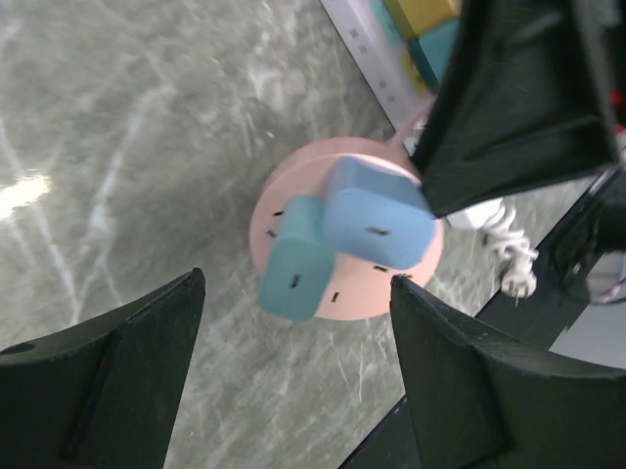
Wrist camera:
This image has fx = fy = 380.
The light blue block at 379,220 is at a depth of 6 in.
The true width of the light blue block at 379,220 is 2 in.
From where the picture was taken, the round pink outlet disc is about 8 in away.
